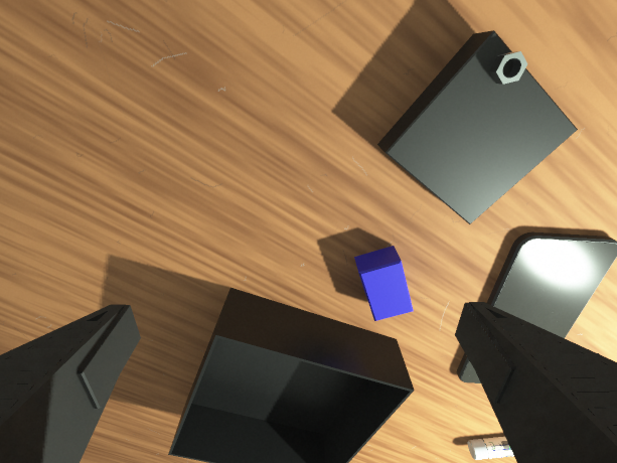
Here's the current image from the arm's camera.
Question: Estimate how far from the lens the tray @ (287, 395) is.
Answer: Roughly 31 centimeters from the viewpoint.

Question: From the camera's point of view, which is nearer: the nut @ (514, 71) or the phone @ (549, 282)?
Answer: Looks like the nut.

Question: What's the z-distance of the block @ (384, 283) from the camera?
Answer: Looks like 22 centimeters.

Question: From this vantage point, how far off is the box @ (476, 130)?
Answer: The box @ (476, 130) sits about 17 centimeters away.

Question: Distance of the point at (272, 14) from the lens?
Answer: The depth is 16 centimeters.

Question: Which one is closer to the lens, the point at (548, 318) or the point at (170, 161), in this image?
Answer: That's the point at (170, 161).

